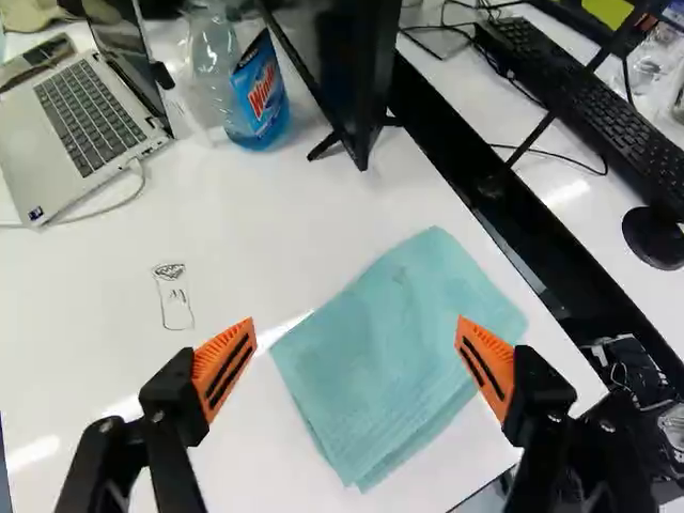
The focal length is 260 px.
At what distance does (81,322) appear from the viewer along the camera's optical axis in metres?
0.290

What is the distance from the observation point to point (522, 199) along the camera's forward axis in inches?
13.85

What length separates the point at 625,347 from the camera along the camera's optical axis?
2.734 ft

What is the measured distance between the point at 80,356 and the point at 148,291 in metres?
0.096

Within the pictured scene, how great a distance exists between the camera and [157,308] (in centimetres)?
29.6

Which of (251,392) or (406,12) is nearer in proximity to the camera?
(251,392)

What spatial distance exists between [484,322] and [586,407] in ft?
0.431

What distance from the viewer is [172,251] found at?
321 mm

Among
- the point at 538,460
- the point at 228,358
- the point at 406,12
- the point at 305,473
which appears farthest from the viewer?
the point at 406,12

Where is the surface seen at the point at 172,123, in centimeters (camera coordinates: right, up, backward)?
(-25.6, 20.4, -36.0)

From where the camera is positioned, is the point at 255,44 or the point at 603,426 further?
the point at 255,44

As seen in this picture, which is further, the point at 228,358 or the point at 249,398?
the point at 249,398

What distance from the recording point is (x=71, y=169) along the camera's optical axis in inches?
13.85

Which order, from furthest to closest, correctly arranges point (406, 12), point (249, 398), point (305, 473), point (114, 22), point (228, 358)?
point (406, 12), point (114, 22), point (249, 398), point (305, 473), point (228, 358)

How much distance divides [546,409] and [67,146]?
615 mm

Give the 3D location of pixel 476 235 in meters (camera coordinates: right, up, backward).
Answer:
(0.160, 0.039, -0.328)

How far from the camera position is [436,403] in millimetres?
250

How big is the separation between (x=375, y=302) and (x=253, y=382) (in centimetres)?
15.4

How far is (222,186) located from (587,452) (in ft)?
1.375

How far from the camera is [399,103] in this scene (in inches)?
17.05

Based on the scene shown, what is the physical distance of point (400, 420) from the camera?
0.243 m

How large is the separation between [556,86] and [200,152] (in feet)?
1.776

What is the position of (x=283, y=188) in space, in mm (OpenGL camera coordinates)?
(-94, 108, -353)
